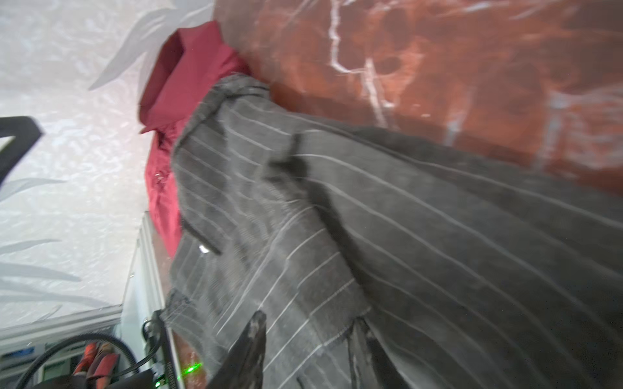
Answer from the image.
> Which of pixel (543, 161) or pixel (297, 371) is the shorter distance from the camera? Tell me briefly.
Pixel (543, 161), I think.
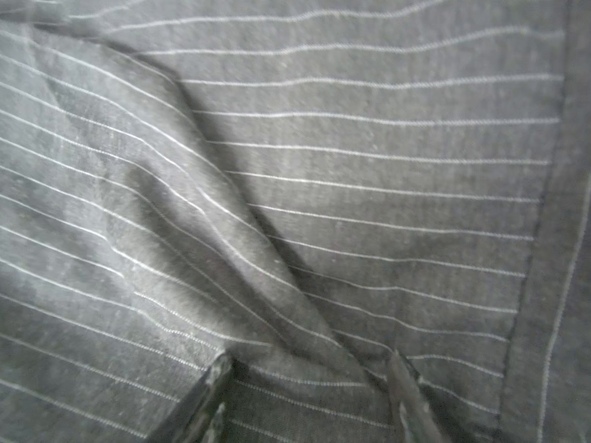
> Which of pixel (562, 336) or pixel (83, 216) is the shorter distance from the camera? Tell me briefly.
Pixel (562, 336), I think.
